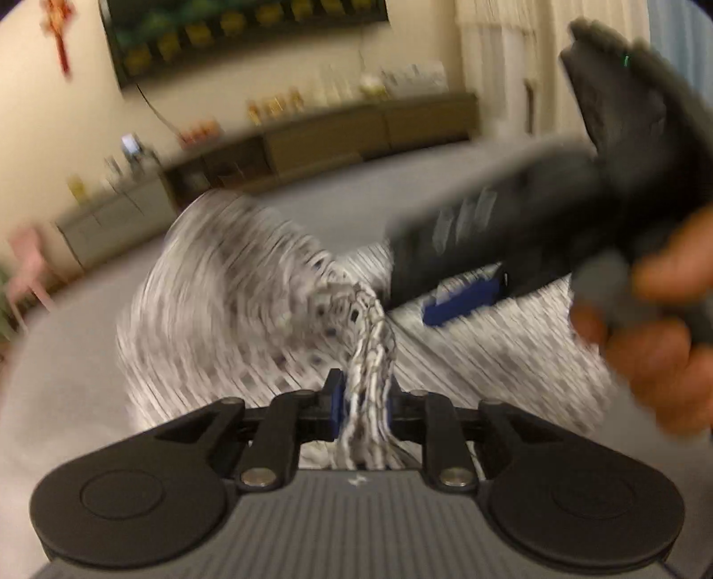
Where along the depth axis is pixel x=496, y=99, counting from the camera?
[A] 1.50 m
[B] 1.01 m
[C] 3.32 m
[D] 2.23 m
A
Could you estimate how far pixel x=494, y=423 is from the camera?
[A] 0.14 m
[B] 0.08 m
B
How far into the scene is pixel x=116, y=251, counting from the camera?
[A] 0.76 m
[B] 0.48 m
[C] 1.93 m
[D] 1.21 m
D
